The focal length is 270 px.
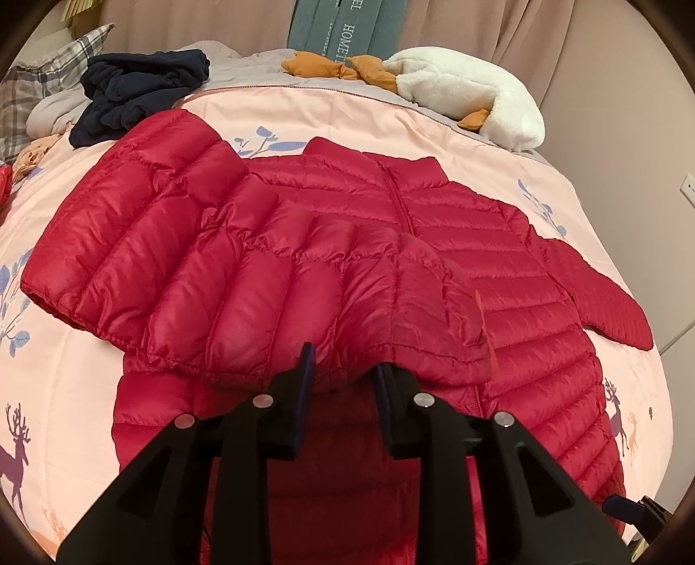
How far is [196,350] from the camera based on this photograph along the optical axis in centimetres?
11.3

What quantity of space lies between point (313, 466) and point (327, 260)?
0.117 meters

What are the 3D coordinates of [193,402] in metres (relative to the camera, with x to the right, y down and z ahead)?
(-0.075, 0.061, 0.107)

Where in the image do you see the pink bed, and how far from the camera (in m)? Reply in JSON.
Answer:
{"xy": [348, 109], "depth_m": 0.416}

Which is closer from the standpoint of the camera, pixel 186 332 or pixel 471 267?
pixel 186 332

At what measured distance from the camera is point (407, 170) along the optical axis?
1.016ft

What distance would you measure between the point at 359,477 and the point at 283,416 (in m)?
0.065

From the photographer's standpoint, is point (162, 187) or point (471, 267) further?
point (471, 267)

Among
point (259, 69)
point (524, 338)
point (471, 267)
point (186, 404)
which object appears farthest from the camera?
point (259, 69)

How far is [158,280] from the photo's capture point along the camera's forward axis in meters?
0.112

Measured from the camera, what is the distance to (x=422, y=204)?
278 millimetres

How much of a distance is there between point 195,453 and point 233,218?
0.138 metres

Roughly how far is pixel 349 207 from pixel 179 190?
14.6 centimetres

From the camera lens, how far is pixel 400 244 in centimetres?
17.0

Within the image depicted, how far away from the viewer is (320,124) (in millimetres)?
418

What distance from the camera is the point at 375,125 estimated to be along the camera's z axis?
43.4 cm

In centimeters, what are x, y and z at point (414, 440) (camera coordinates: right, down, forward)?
(2.0, 4.5, 6.3)

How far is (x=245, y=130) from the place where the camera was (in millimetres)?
378
